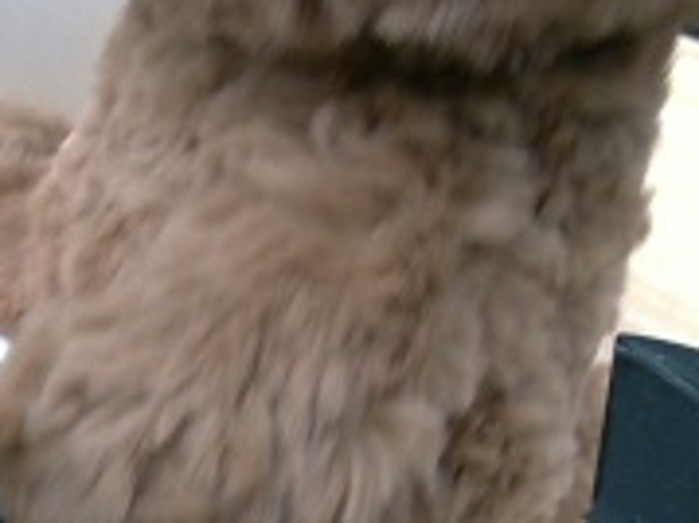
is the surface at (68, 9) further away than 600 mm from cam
no
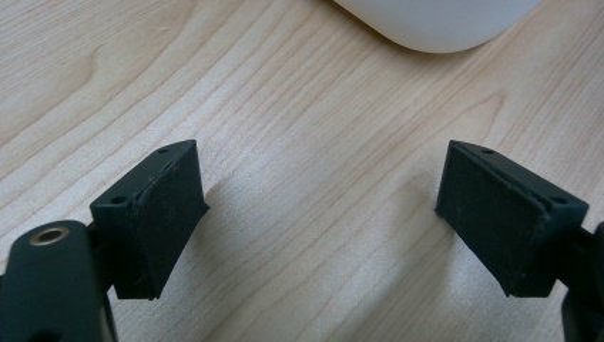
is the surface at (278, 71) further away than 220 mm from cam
no
